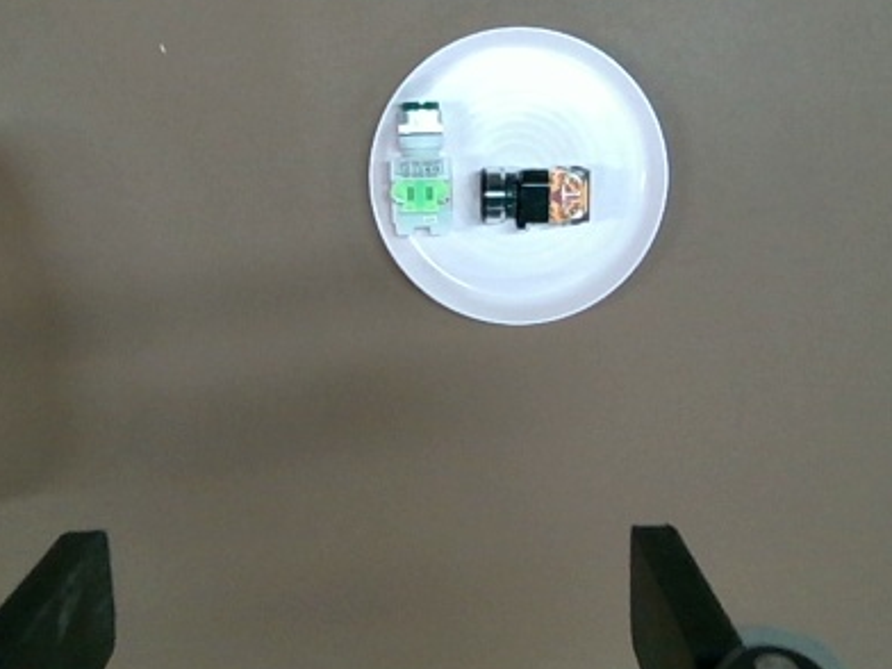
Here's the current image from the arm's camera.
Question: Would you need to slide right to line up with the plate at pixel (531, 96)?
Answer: yes

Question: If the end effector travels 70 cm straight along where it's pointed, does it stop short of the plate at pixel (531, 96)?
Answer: no

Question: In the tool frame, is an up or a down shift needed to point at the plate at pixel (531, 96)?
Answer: up

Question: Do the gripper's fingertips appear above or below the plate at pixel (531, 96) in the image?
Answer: below

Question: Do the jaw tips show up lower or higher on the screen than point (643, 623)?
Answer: higher

